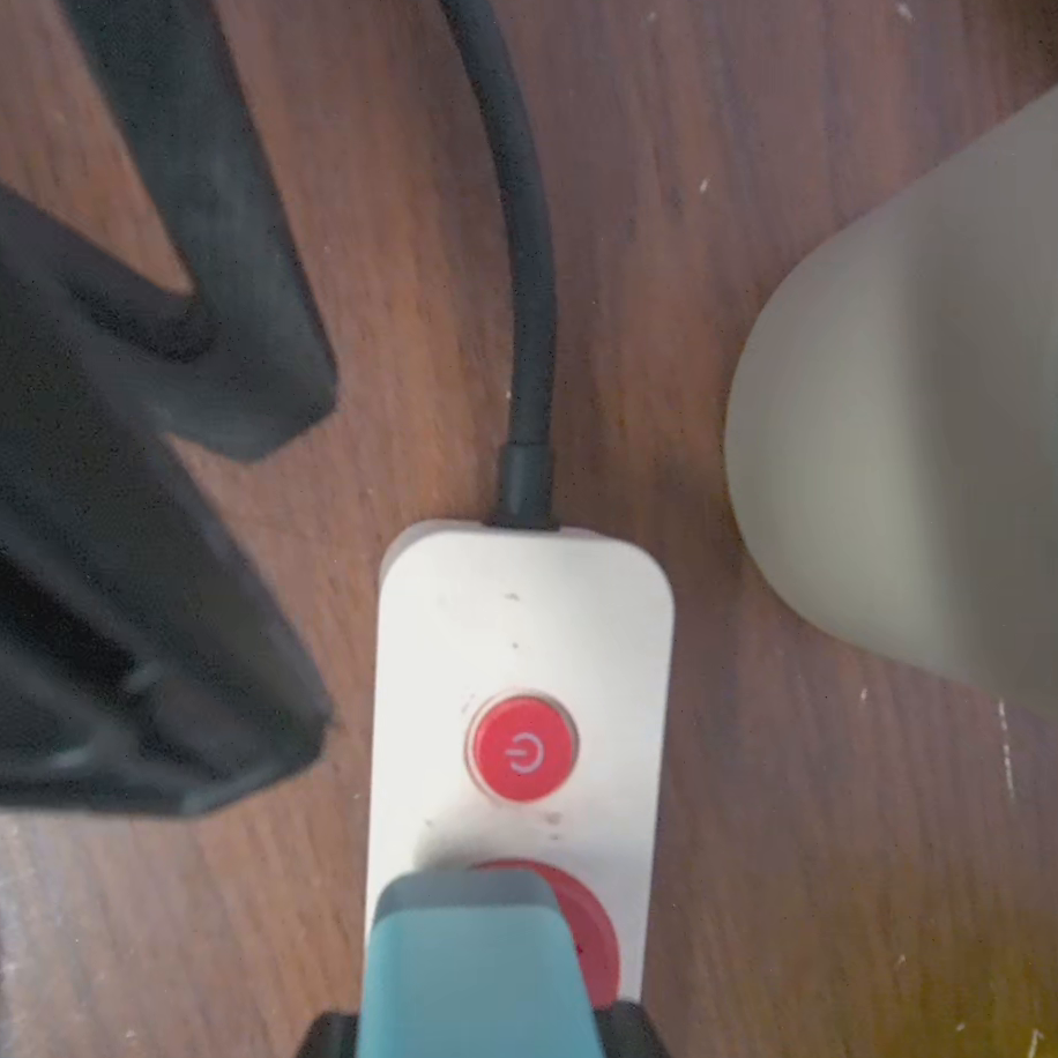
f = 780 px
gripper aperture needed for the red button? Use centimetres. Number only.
1.7
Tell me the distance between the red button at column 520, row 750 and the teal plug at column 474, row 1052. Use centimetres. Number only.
5.0
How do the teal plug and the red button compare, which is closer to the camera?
teal plug
